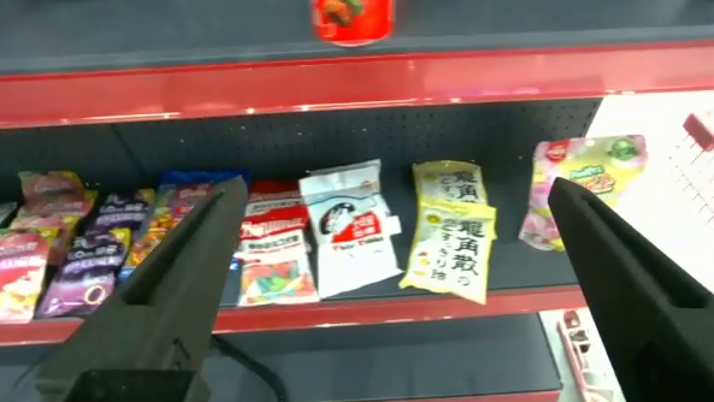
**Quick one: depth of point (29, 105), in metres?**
0.325 m from the camera.

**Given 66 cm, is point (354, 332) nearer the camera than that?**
Nope.

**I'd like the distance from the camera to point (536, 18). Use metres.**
0.332 m, roughly.

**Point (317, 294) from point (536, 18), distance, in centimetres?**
Around 47.5 cm.

